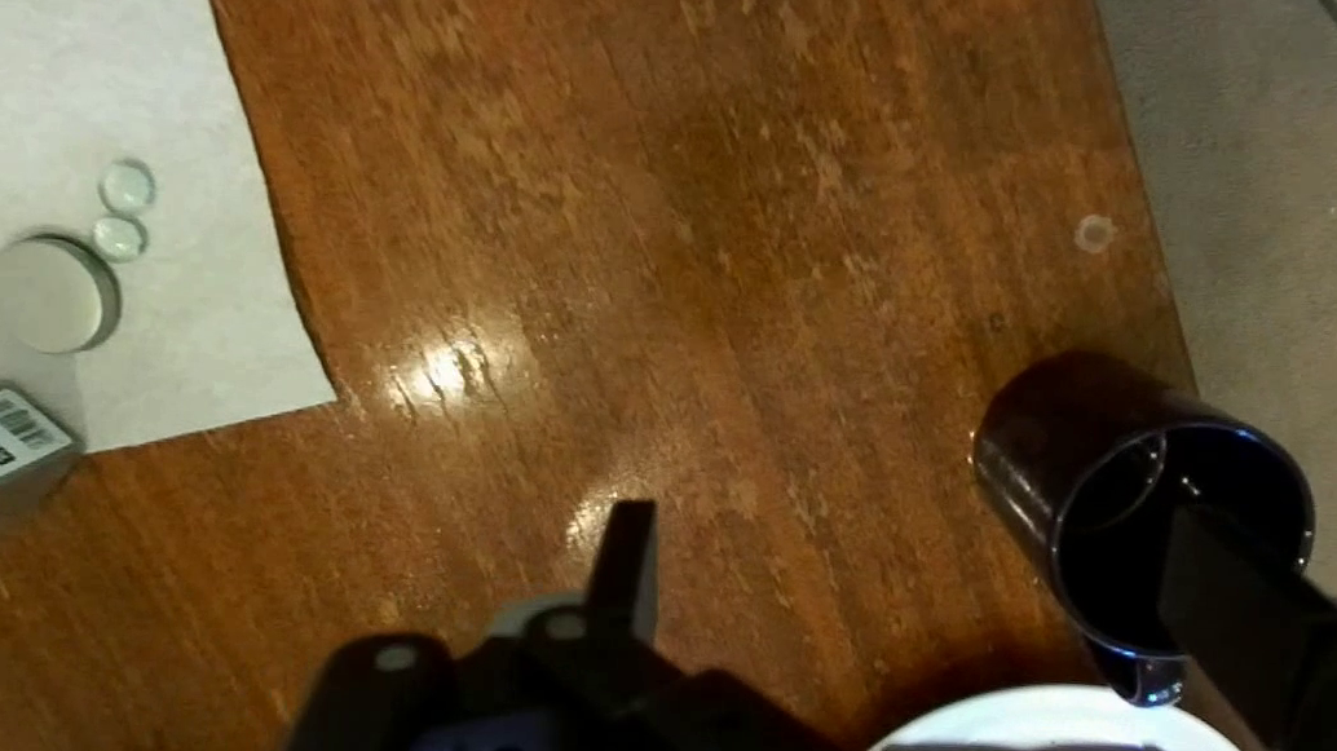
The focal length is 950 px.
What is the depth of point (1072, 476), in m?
0.295
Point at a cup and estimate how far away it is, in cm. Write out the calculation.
Position in the image: (1103, 449)
Edges: (1049, 587), (1215, 410)
Size in pixels = sqrt((1215 - 1049)**2 + (587 - 410)**2) = 243 px
Real size ~ 7.4 cm
Depth = focal length * real size / size in pixels = 950 * 7.4 / 243 = 28.9 cm
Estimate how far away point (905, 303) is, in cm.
36.7
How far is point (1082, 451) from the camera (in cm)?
29.7
